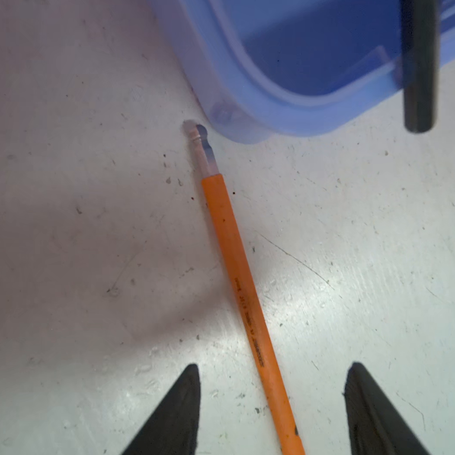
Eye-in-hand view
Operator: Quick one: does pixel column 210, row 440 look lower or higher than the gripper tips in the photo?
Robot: Pixel column 210, row 440 is lower in the photo.
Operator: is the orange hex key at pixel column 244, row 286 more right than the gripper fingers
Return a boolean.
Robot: false
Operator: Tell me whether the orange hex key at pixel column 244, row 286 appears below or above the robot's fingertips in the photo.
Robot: The orange hex key at pixel column 244, row 286 appears above the robot's fingertips in the photo.
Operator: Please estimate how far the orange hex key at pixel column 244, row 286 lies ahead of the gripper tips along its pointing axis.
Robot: Along the tool axis, the orange hex key at pixel column 244, row 286 sits beyond the tool tip by 5 centimetres.
